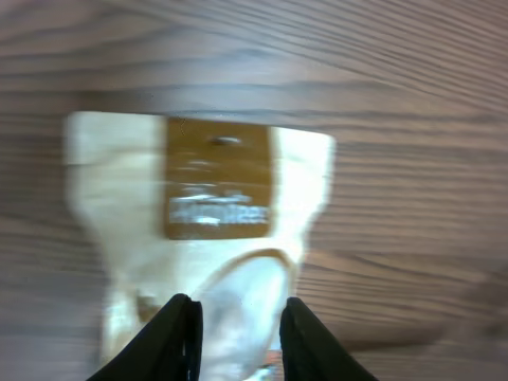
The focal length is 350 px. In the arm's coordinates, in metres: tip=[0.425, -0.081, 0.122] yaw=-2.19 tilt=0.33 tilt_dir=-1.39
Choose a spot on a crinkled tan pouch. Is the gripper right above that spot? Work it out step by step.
Crinkled tan pouch: pixel (198, 194)
Spot straight below the gripper: (195, 217)
Error right in the picture ≈ 0.002 m
Error up in the picture ≈ 0.011 m
Picture right, in the arm's axes = (cos(yaw), sin(yaw)) = (cos(-2.19), sin(-2.19)) = (-0.580, -0.814)
Picture up, in the arm's axes = (-sin(yaw), cos(yaw)) = (0.814, -0.580)
Move = error right * picture right + error up * picture up = 0.002 * (-0.580, -0.814) + 0.011 * (0.814, -0.580) = (0.008, -0.008) m
Goal = tip + move = (0.425, -0.081) + (0.008, -0.008) = (0.433, -0.089) m
Distance to move = sqrt(0.008^2 + (-0.008)^2) = 0.011 m
Lined up (within 0.02 m)? 0.011 < 0.02, so yes
